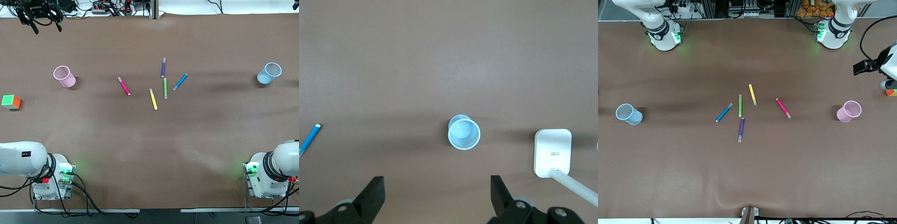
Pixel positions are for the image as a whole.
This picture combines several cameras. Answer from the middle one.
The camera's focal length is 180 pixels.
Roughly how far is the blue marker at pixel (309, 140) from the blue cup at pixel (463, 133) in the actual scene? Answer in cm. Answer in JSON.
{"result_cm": 50.1}
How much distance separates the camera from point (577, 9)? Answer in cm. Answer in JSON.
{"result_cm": 55.4}
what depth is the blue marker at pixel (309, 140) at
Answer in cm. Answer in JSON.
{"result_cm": 58.2}
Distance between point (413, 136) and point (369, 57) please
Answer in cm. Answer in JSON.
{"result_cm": 28.6}
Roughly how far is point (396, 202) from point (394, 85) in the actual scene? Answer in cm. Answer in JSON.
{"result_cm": 40.3}
